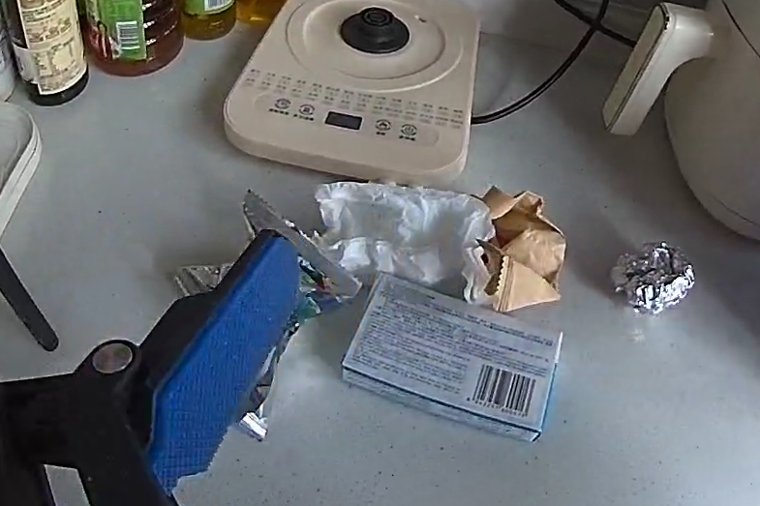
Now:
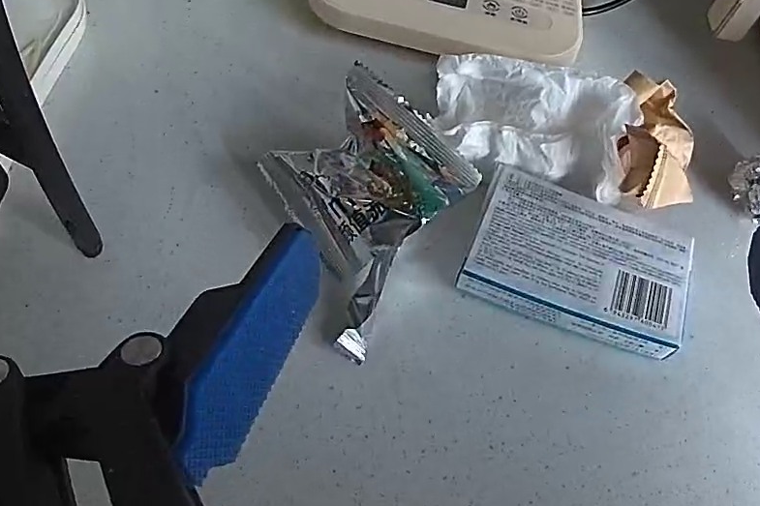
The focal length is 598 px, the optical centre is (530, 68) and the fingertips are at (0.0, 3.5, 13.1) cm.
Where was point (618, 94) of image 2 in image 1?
[471, 211]
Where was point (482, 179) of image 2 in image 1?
[363, 286]
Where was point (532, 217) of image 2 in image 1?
[405, 319]
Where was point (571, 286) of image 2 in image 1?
[437, 379]
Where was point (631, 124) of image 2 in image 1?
[482, 239]
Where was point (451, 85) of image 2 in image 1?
[331, 207]
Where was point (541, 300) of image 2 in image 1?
[410, 391]
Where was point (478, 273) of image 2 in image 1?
[355, 368]
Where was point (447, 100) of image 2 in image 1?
[331, 219]
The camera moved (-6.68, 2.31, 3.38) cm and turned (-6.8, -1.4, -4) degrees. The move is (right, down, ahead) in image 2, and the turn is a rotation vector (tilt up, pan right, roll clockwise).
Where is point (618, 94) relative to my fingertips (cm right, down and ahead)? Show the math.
Match in image 1: (471, 211)
Lens distortion: small
Without the rotation = (471, 211) rotated by (6.8, 1.4, 4) degrees = (480, 134)
Disparity in x = 480 - 618 = -138 px
Pixels from centre = 480 - 530 = -50 px
Depth = (focal length · move right - pixels from centre · move ahead) / disparity = (598 · (-6.68) - (-50) · 3.38) / (-138) = (-3994.64 - (-169)) / (-138) = -3825.64 / (-138) = 27.7 cm
Right of the camera = (x - centre x) · depth / focal length = (618 - 530) · 27.7 / 598 = 4.1 cm
Down from the camera = (y - centre y) · depth / focal length = (94 - 68) · 27.7 / 598 = 1.2 cm
Offset = (right, down, depth) - fingertips = (4.1, 1.2, 27.7) - (0.0, 3.5, 13.1) = (4.1, -2.3, 14.6) cm
Between the fingers? no
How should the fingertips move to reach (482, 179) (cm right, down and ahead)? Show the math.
Match in image 1: (363, 286)
Lens distortion: too large to triangulate
Depth by eye ≈ 29.6 cm
Right of the camera = (x - centre x) · depth / focal length = (482 - 530) · 29.6 / 598 = -2.4 cm
Down from the camera = (y - centre y) · depth / focal length = (179 - 68) · 29.6 / 598 = 5.5 cm
Offset = (right, down, depth) - fingertips = (-2.4, 5.5, 29.6) - (0.0, 3.5, 13.1) = (-2.4, 2.0, 16.5) cm
Between the fingers? no
